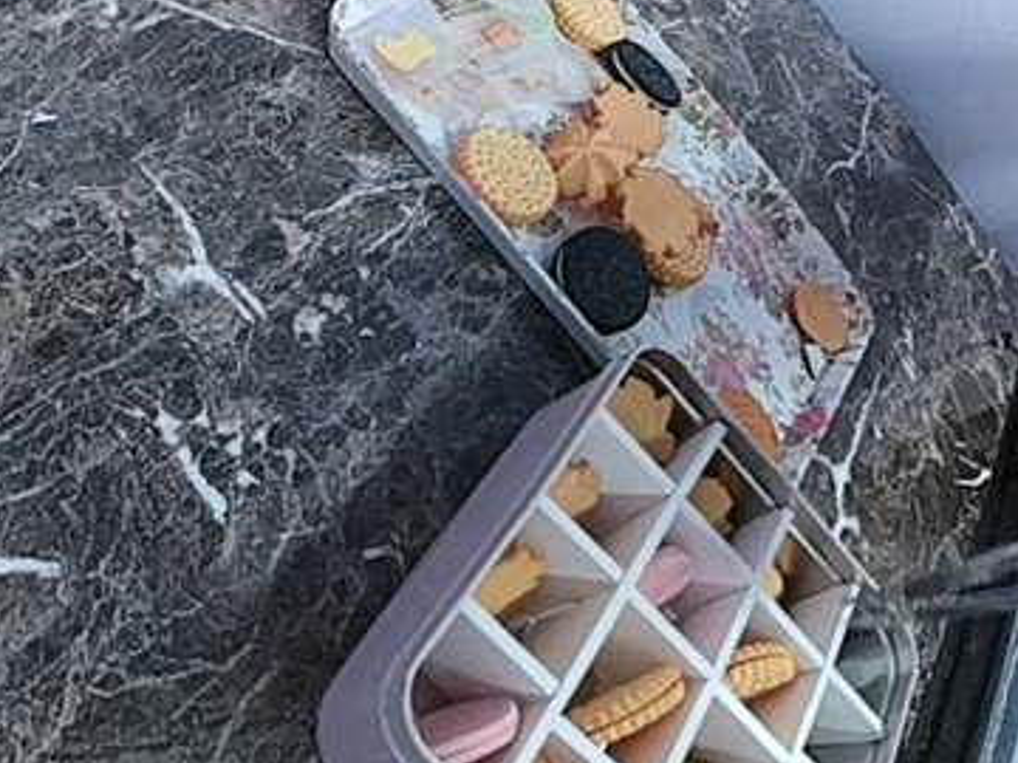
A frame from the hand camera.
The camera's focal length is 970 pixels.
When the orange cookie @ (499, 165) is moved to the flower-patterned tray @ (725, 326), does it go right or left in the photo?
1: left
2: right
2

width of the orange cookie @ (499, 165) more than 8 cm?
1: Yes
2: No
2

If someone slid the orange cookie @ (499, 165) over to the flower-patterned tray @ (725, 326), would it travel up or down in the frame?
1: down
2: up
1

